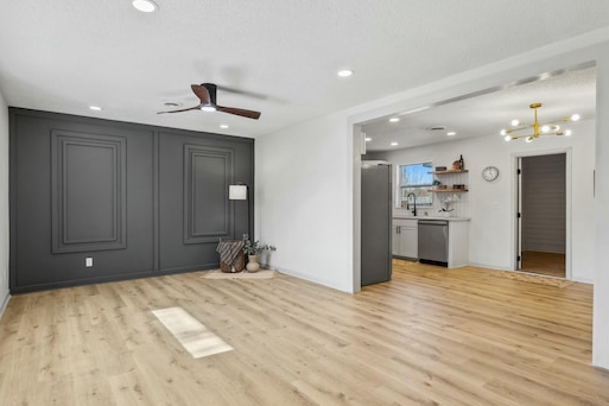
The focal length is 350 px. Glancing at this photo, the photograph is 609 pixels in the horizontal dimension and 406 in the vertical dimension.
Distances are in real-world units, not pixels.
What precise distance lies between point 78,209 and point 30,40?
302cm

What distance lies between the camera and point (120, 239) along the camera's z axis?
217 inches

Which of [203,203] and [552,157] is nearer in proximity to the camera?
[203,203]

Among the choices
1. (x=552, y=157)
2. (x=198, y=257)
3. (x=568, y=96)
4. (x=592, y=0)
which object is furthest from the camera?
(x=552, y=157)

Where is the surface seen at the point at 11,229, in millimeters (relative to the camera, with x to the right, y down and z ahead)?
(-3967, 363, 4678)

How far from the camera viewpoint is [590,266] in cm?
545

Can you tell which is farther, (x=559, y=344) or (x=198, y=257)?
(x=198, y=257)

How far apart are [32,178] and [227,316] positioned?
11.5ft

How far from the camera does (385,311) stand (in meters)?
3.96

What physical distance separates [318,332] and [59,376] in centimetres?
204

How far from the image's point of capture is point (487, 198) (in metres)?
6.86

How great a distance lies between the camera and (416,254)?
7.39m

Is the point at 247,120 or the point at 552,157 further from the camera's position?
the point at 552,157

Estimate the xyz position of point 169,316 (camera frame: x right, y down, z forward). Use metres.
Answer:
(-1.47, 1.23, 3.76)

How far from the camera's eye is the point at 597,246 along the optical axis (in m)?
2.67

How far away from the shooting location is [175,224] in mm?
6034

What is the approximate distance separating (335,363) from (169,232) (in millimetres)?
4256

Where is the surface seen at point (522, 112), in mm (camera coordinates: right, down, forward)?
(3140, -1304, 5127)

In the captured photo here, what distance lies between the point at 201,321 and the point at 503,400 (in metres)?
2.71

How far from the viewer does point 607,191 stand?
2.60 meters

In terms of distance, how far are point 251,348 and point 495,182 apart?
19.0 ft

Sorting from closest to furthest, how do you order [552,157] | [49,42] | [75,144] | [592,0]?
[592,0] < [49,42] < [75,144] < [552,157]

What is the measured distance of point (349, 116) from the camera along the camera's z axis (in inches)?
189
